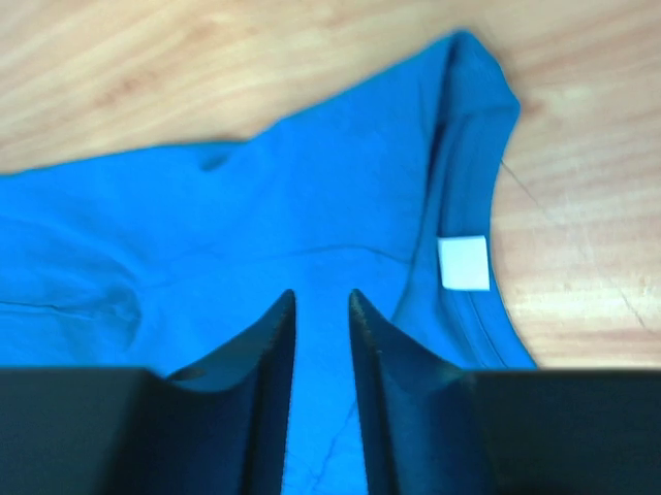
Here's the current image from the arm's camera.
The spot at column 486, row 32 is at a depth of 6.7 in.
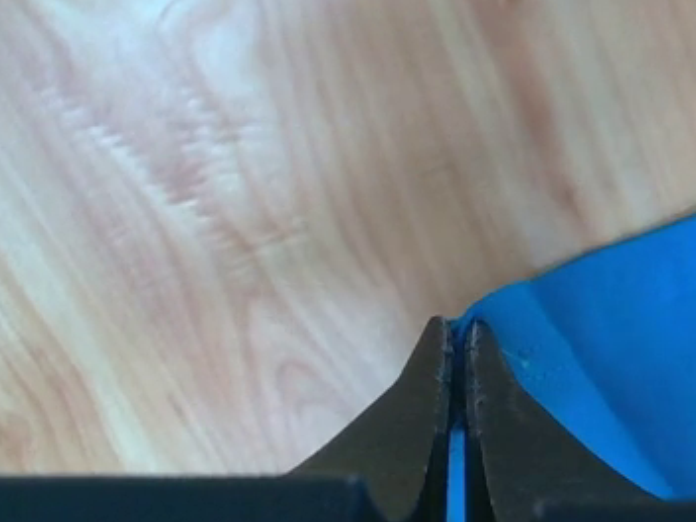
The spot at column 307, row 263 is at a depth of 7.8 in.
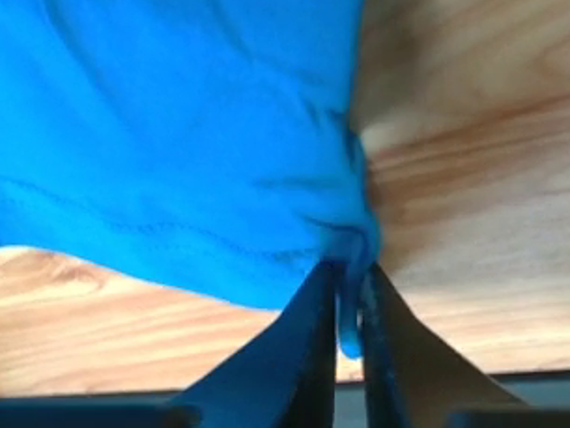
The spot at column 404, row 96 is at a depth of 4.2 in.
